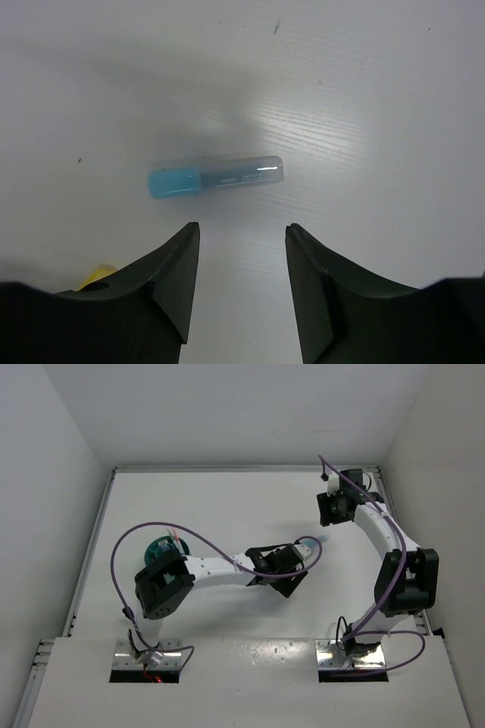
Am I, at my fingertips, closer than 10 inches to the blue cap at (176, 182)? Answer yes or no.
yes
